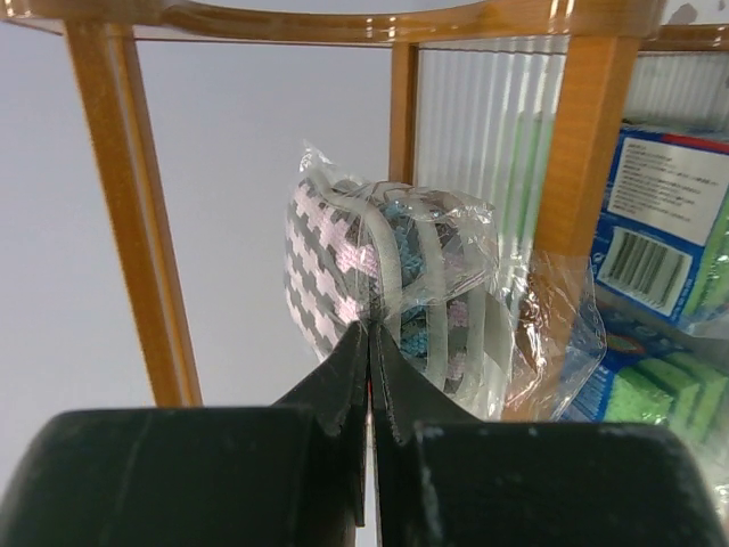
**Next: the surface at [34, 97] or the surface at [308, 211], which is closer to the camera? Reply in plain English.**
The surface at [308, 211] is closer to the camera.

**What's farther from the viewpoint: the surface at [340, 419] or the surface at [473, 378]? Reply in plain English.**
The farther one is the surface at [473, 378].

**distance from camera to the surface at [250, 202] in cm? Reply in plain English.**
Looks like 33.0 cm.

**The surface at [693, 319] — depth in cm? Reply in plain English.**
Around 19.1 cm.

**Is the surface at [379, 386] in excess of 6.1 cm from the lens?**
Yes.

